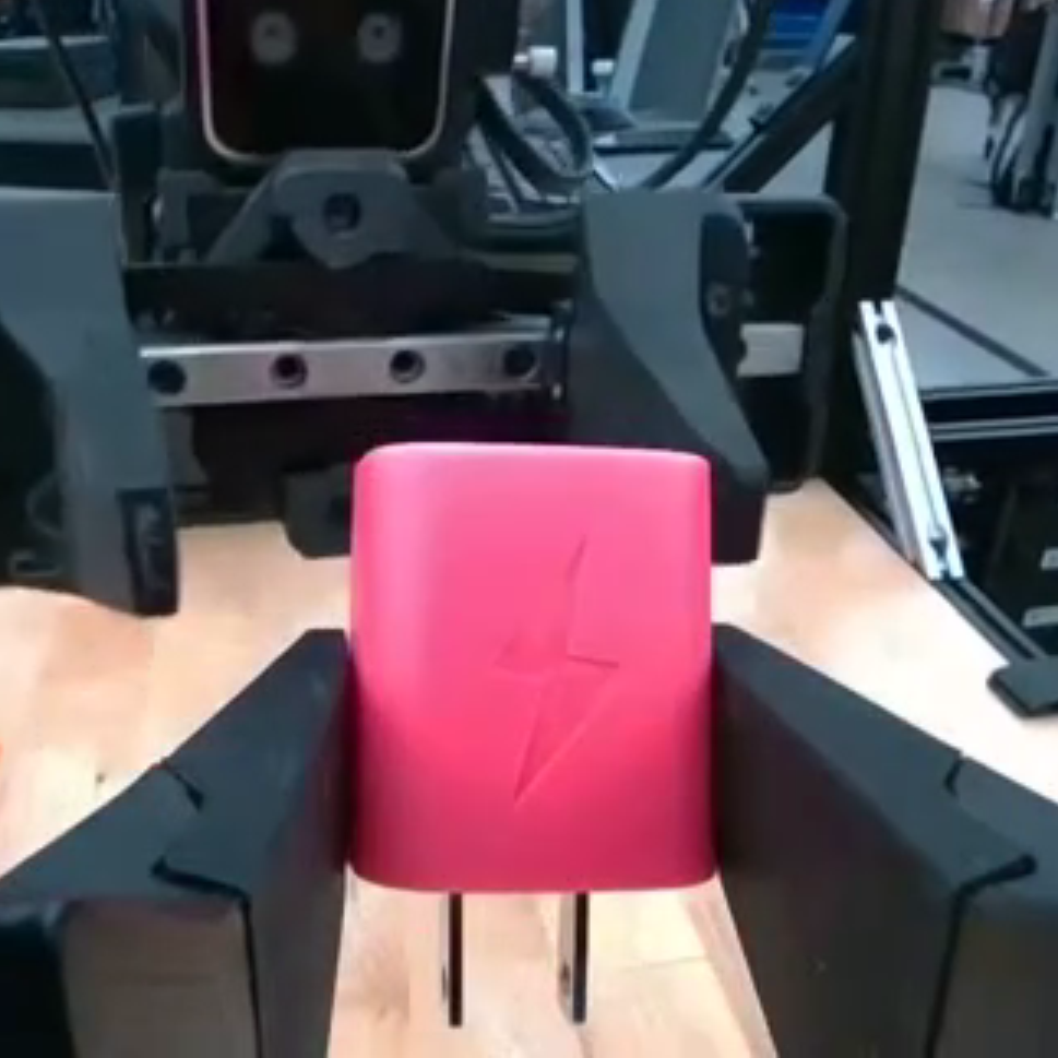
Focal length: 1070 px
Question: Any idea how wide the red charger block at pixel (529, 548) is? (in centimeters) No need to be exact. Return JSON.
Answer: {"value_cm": 3}

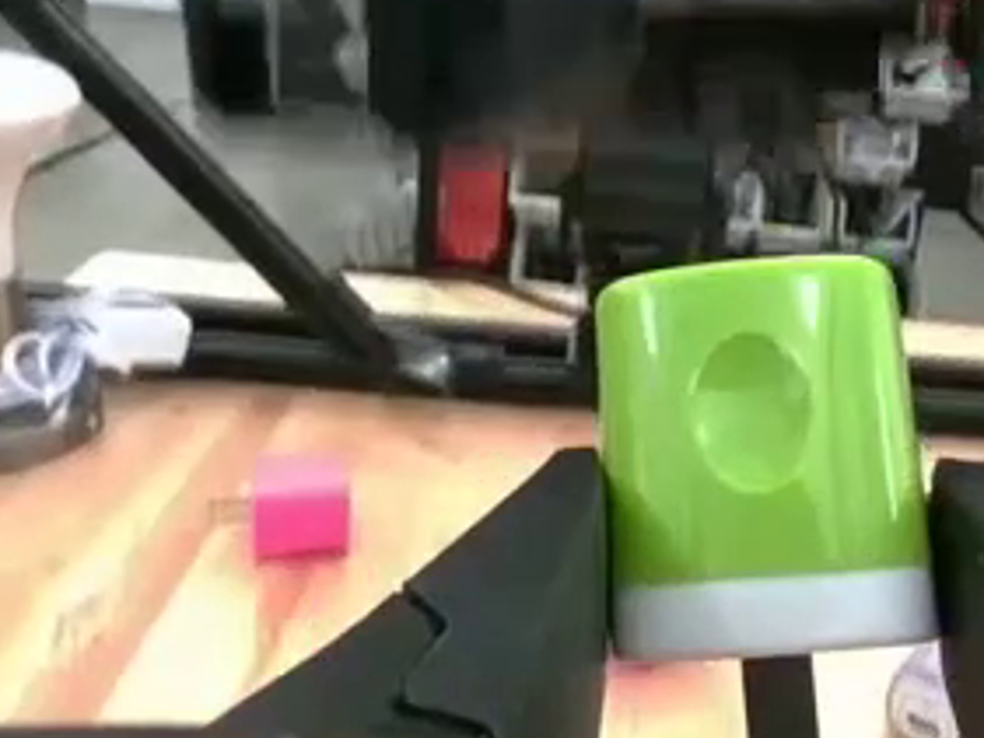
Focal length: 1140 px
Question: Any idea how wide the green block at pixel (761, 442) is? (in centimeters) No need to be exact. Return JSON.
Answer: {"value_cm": 3}

